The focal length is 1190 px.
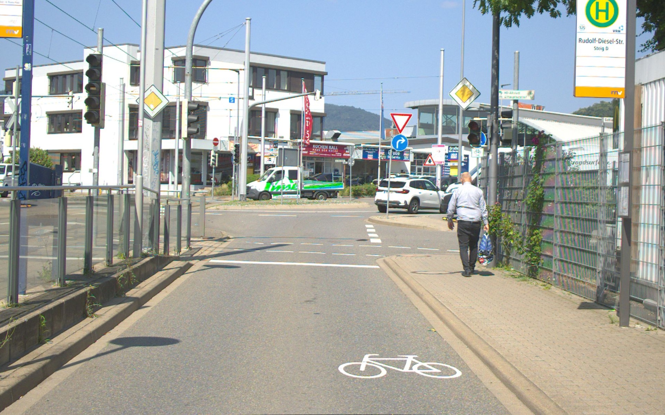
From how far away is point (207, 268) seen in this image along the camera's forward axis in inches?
776

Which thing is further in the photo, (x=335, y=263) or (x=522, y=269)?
(x=335, y=263)

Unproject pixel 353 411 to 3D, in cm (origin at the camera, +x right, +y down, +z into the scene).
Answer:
(16, 137, 789)

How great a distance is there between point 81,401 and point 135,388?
0.61m

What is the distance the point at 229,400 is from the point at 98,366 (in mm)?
1902

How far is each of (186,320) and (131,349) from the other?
2355 mm

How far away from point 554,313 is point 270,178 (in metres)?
60.9

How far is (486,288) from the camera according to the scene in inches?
657

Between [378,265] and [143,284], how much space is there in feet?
24.0

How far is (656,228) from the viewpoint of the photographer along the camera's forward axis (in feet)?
47.0

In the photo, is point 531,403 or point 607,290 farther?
point 607,290

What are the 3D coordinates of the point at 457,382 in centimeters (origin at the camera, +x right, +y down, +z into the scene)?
(99, 138, 917)

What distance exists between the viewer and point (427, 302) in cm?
1527

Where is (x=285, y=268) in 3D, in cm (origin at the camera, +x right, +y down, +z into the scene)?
(-76, 112, 2039)

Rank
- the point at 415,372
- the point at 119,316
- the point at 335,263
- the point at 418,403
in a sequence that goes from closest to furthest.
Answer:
the point at 418,403, the point at 415,372, the point at 119,316, the point at 335,263

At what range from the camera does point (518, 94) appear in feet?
84.1

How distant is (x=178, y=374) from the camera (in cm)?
933

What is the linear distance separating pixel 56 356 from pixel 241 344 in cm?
211

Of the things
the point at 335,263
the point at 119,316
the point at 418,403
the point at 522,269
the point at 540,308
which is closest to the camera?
the point at 418,403

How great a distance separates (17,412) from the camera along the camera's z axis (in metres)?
7.88

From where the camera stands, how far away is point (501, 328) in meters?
12.2

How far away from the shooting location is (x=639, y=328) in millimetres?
11955
